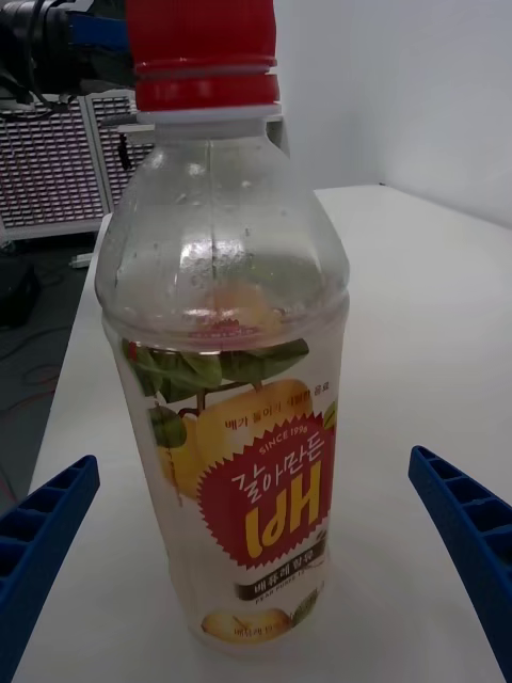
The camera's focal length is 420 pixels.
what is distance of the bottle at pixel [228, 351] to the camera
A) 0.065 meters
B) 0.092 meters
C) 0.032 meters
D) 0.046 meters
B

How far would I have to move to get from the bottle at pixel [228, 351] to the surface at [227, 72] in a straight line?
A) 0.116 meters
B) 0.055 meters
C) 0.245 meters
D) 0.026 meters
B

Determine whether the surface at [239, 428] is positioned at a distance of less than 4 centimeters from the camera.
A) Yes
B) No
B

